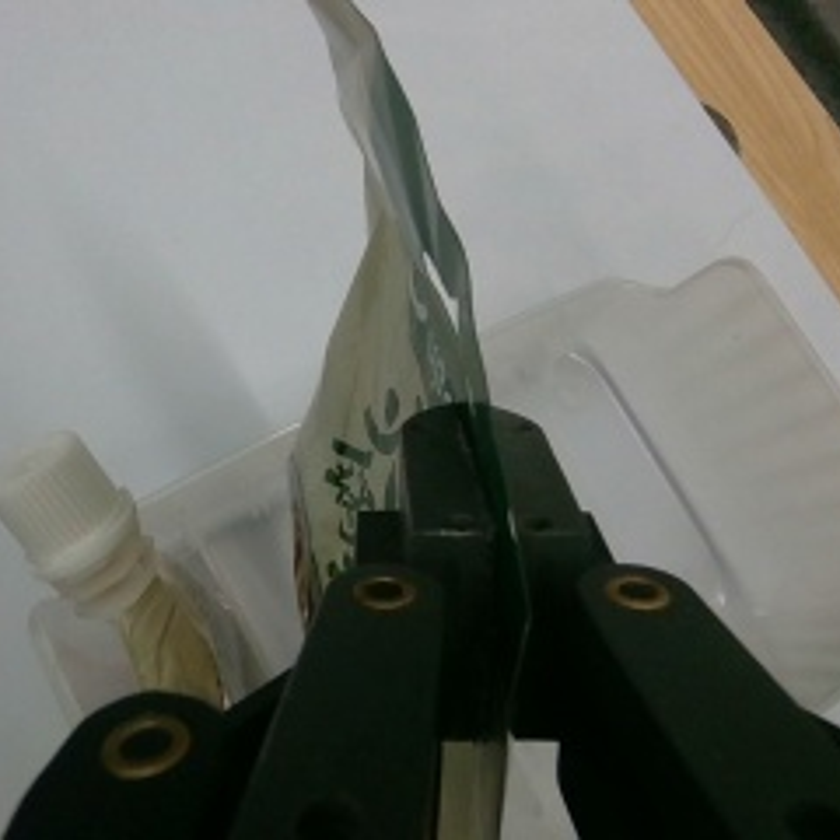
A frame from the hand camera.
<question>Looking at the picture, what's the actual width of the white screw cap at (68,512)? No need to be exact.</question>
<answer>2 centimetres.</answer>
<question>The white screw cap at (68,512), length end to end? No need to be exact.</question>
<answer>3 centimetres.</answer>
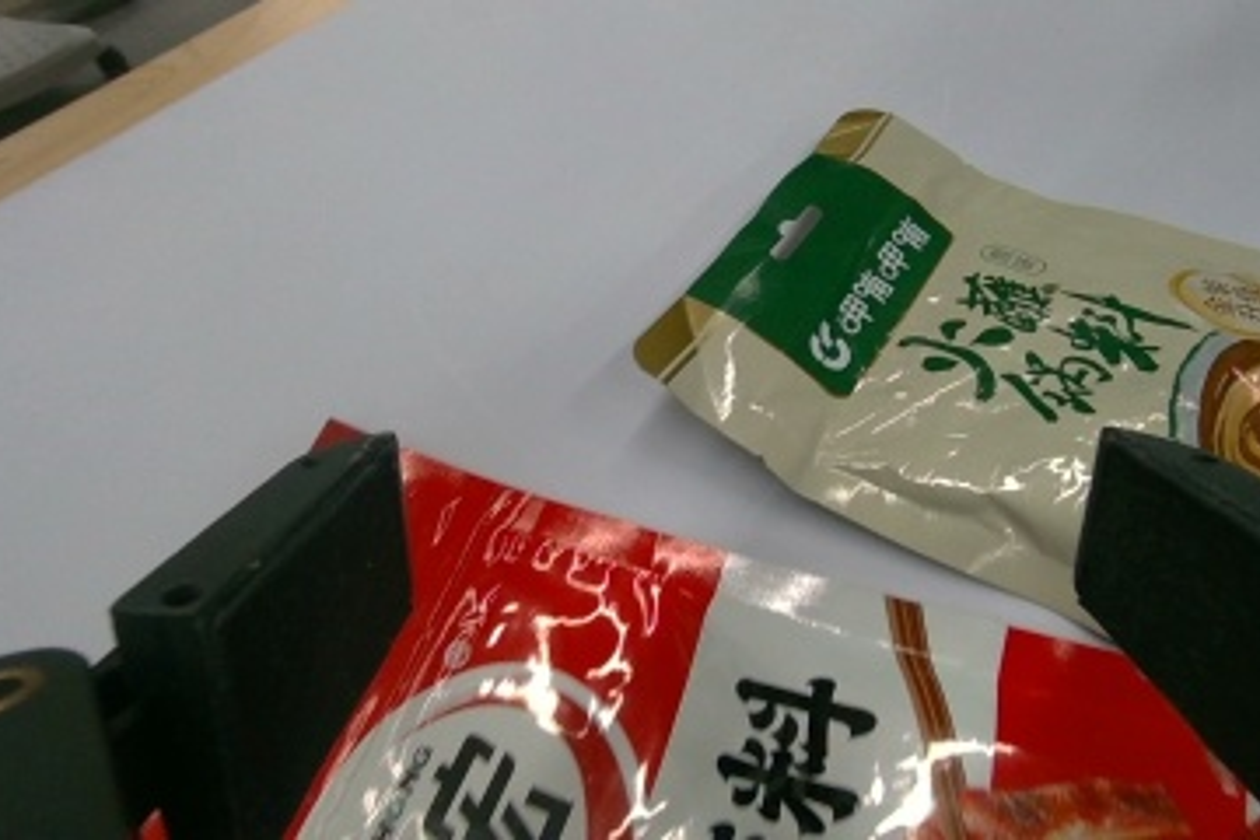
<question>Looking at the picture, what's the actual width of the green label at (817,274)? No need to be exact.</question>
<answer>5 centimetres.</answer>
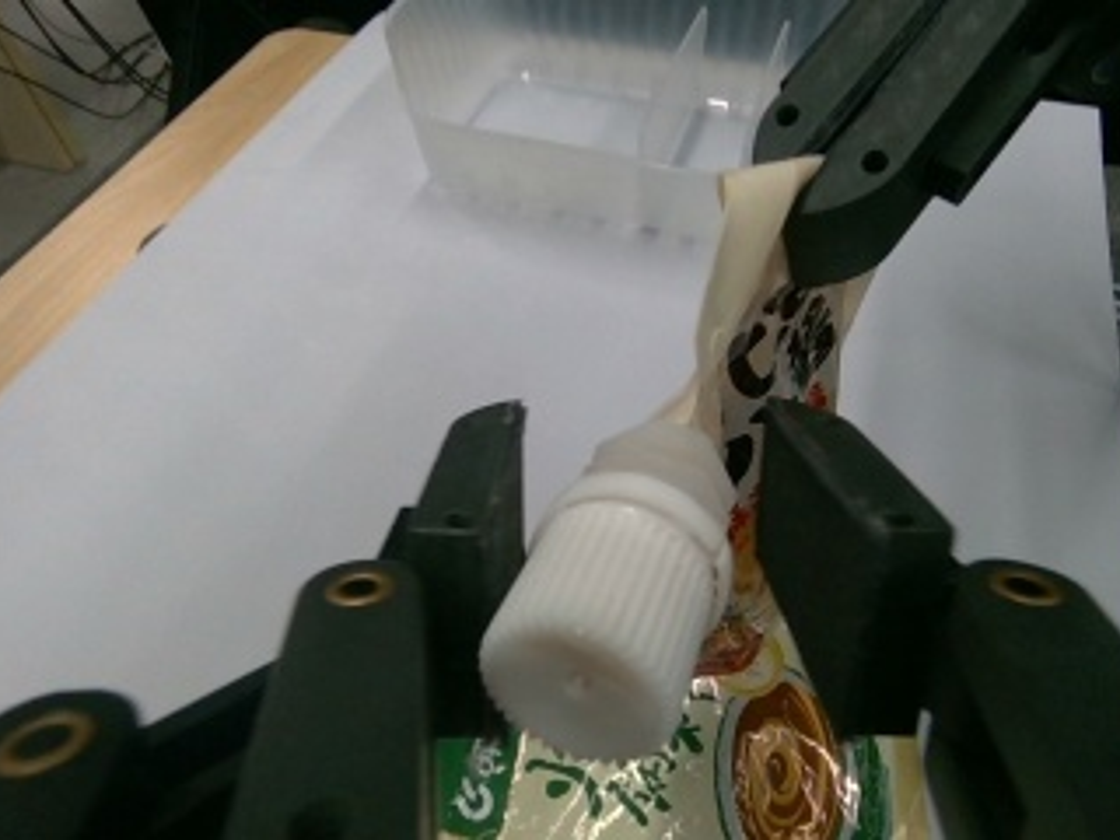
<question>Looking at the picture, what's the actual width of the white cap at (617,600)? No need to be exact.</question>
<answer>2 centimetres.</answer>
